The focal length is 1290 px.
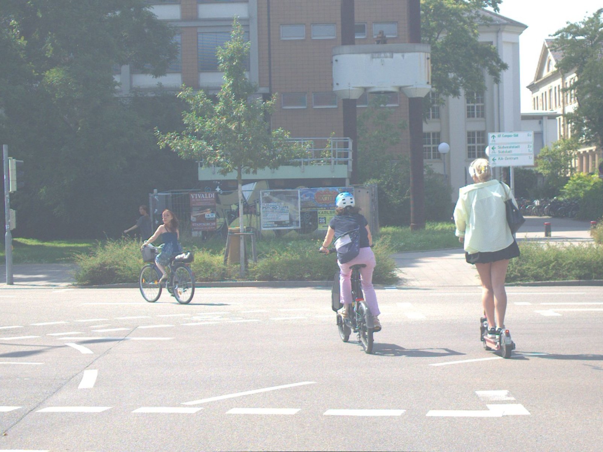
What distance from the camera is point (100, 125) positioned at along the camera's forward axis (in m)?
42.3

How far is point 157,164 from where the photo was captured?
48299mm

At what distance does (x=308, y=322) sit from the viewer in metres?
17.8

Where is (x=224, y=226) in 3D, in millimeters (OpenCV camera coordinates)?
(-2412, 11, 40282)

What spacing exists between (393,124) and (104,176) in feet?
78.1

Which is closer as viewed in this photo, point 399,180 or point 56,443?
point 56,443

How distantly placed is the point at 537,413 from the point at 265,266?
71.0ft

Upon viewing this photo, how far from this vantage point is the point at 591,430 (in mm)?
8199

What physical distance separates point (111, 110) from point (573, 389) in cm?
3645

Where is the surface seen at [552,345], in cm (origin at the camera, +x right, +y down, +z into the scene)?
(262, 124, 1346)

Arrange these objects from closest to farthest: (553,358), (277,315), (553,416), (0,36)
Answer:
(553,416) → (553,358) → (277,315) → (0,36)

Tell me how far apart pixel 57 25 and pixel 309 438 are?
3696cm

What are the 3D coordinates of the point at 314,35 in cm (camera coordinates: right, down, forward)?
(68, -1001, 6809)

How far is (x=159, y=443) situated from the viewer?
7.95m

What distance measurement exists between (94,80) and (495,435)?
3514 cm

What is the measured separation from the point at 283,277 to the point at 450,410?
68.2ft

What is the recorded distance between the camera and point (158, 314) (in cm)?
1958

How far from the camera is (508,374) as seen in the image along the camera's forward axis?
35.7ft

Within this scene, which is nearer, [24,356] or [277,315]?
[24,356]

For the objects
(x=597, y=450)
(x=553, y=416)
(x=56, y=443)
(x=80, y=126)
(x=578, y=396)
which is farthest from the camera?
(x=80, y=126)

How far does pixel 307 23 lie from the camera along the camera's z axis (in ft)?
225

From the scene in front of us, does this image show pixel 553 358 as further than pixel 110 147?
No

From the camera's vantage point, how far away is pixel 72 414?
9115 mm
